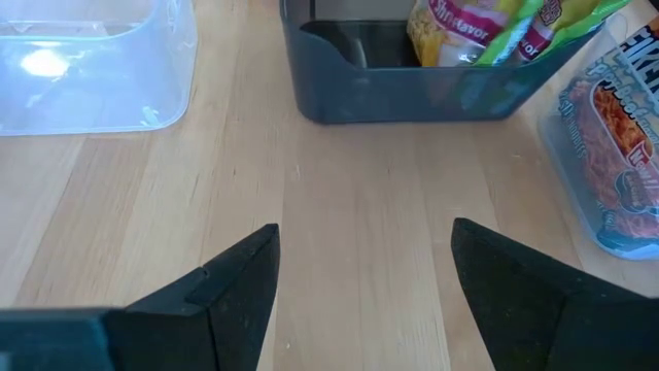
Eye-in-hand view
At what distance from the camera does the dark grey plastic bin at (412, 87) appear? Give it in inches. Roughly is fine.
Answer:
9 in
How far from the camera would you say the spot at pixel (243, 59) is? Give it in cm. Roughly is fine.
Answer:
28 cm
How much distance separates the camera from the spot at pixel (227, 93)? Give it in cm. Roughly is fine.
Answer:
26 cm
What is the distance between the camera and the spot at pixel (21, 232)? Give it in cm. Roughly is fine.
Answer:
19 cm
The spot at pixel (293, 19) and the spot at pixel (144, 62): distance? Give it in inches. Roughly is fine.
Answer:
4 in
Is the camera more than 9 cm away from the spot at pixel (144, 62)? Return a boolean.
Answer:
true
